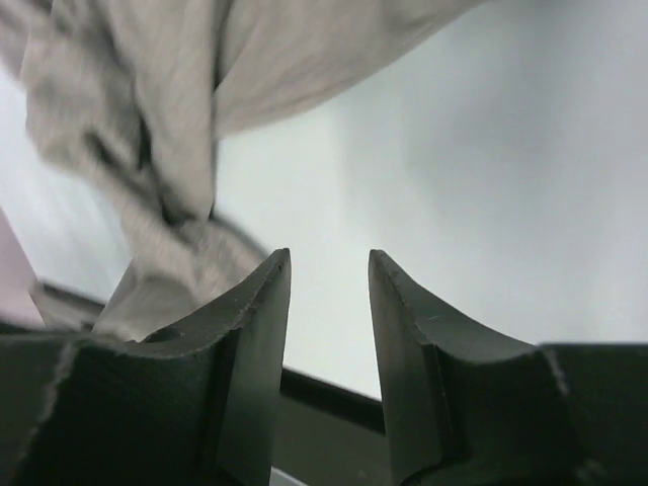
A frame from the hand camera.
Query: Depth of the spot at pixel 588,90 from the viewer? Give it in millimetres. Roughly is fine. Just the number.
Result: 170
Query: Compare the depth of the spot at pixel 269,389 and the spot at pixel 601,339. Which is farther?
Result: spot at pixel 601,339
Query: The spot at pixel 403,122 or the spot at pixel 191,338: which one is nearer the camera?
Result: spot at pixel 191,338
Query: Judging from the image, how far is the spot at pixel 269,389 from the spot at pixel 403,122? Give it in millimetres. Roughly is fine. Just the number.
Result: 166
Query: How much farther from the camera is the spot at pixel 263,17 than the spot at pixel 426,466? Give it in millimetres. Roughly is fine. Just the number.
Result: 167
